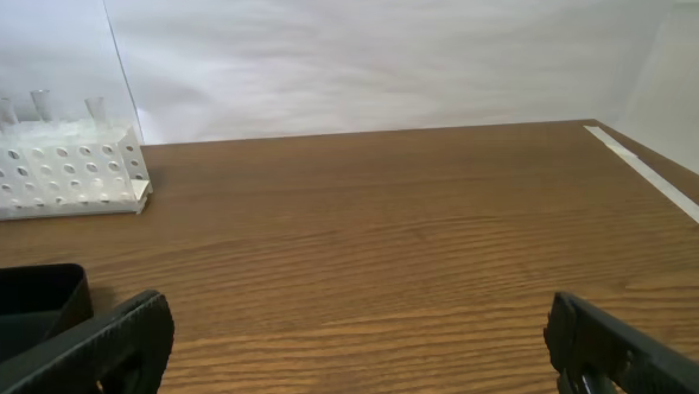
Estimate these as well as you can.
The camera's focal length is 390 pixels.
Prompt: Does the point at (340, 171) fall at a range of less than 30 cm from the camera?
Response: no

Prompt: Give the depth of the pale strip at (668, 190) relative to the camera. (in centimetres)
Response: 48.5

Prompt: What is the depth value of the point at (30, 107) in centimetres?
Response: 54.9

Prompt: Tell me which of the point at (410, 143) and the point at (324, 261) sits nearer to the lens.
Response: point at (324, 261)

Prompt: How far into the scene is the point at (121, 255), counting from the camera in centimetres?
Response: 38.2

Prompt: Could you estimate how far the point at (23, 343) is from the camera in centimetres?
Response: 29.3

